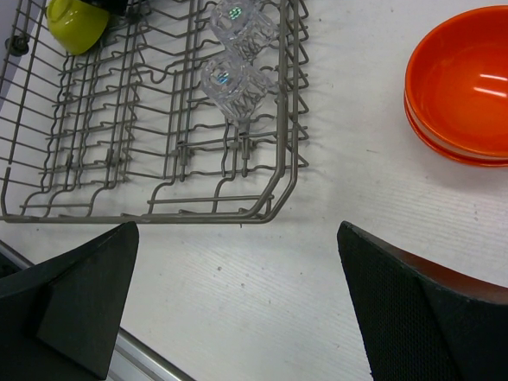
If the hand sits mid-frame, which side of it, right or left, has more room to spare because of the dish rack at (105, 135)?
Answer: right
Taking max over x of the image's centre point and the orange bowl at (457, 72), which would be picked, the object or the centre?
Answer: the object
